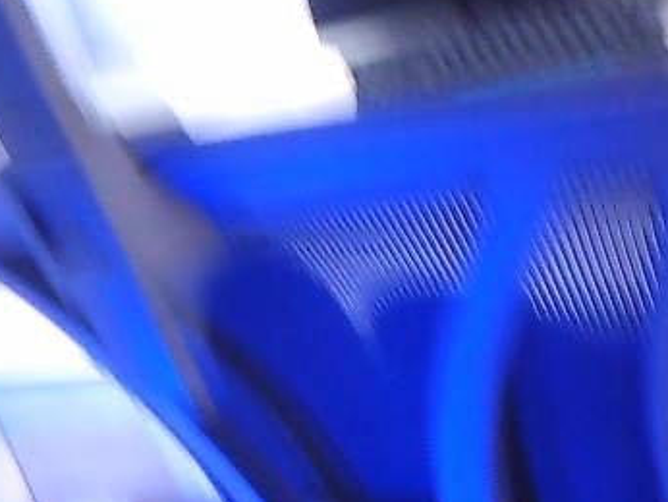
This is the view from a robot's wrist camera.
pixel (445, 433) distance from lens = 440 mm.
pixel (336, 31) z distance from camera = 1238 mm.
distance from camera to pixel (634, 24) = 1095 mm.
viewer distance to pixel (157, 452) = 1114 mm.
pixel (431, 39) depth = 1212 mm.
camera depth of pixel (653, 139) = 344 mm.
